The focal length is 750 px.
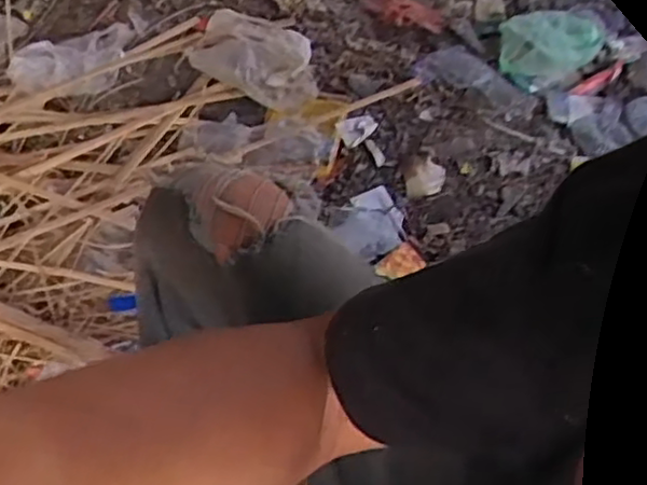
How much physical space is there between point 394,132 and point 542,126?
234 mm

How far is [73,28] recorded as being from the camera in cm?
127.4

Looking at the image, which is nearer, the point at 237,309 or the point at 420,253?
the point at 237,309

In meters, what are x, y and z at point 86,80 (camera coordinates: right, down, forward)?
(-0.384, -0.264, 1.212)

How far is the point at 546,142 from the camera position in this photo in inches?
45.56

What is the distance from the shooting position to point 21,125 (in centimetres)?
117.4

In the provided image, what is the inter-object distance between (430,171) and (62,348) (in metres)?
0.585

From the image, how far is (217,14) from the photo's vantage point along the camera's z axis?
127.0cm

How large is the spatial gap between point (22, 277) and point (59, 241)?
71 millimetres

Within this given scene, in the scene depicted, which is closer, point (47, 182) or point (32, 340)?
point (32, 340)

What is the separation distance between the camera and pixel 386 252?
106.6cm

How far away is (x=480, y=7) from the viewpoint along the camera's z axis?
1319 mm

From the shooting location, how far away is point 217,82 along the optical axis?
3.926ft

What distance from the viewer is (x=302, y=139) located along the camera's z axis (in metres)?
1.160

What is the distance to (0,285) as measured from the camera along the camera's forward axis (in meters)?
1.019

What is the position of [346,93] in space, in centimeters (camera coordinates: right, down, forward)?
(3.8, -24.5, 122.5)

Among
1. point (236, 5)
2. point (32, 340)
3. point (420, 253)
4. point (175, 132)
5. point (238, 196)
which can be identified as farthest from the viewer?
point (236, 5)

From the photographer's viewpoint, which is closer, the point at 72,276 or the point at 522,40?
the point at 72,276

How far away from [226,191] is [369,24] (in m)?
0.893

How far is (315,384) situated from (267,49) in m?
0.943

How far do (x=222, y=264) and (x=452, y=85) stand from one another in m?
0.840

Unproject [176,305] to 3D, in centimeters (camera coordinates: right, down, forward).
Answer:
(-10.3, 4.4, 52.5)

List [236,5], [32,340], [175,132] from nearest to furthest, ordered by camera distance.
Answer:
[32,340] < [175,132] < [236,5]
